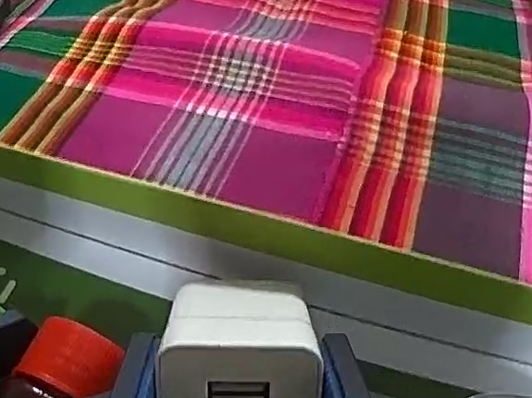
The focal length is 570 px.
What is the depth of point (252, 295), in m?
0.131
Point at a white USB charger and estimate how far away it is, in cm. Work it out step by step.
Pixel: (239, 365)
Opposite edges: (157, 357), (320, 357)
Size in the image = 320 - 157 = 163 px
Actual size ≈ 3.2 cm
Depth = focal length * actual size / size in the image = 570 * 3.2 / 163 = 11.2 cm
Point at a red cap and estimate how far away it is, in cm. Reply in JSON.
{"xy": [69, 356], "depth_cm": 12.4}
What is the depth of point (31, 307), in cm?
16.2
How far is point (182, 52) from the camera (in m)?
0.231
